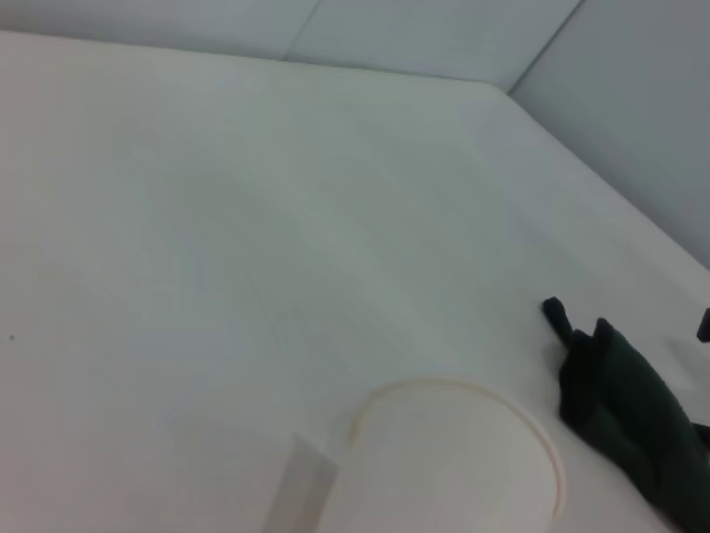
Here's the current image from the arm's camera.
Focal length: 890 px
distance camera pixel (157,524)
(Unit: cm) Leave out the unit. 26.5
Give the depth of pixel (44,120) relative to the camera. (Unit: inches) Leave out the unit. 15.2
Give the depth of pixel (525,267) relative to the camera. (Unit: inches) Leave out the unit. 23.2
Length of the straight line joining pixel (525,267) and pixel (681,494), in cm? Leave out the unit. 18.9
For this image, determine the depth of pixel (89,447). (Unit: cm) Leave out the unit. 27.1
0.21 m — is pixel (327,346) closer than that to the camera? No
